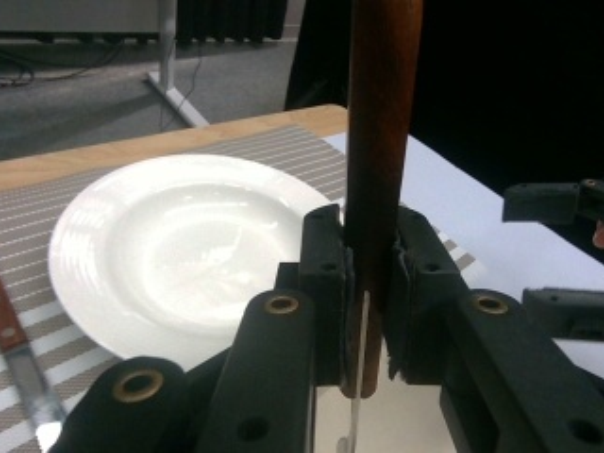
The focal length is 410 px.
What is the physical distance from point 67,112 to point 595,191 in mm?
1713

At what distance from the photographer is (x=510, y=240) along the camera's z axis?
0.443m

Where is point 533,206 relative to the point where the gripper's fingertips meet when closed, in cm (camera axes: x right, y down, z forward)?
(12.3, -1.9, 12.7)

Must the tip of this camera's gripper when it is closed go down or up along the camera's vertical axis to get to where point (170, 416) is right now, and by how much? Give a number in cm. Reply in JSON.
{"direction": "down", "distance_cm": 1.7}

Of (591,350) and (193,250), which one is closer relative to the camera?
(193,250)

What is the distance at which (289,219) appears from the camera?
34.9 centimetres

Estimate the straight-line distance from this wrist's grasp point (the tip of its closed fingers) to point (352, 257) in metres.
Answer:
0.025

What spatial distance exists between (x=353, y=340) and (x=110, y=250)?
0.770 ft

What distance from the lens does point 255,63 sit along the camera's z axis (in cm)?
232.4

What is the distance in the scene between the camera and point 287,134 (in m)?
0.509

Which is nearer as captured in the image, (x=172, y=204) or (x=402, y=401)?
(x=402, y=401)

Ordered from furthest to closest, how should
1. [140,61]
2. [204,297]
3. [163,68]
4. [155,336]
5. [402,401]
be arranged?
1. [140,61]
2. [163,68]
3. [204,297]
4. [402,401]
5. [155,336]

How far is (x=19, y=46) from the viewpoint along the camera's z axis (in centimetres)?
179.7

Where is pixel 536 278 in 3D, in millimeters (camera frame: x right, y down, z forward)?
(239, 53, 404)

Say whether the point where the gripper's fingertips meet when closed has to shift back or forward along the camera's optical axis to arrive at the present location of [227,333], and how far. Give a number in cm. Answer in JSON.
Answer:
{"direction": "forward", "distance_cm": 15.1}

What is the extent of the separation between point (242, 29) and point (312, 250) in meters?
2.634

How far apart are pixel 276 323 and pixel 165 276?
0.246m

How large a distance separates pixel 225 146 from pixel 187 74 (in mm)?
1737

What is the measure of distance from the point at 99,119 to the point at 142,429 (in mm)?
1722

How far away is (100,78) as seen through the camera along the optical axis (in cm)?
177.5

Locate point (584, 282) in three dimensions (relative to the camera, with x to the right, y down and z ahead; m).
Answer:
(0.299, 0.059, 0.417)

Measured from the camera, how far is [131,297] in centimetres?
26.1

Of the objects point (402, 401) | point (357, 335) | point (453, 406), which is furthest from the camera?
point (402, 401)

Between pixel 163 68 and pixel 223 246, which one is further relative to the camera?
pixel 163 68

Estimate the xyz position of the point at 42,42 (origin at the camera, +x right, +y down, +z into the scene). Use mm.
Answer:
(-1162, -827, 1875)

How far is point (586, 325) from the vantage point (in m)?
0.160

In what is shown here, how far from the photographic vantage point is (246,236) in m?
0.340
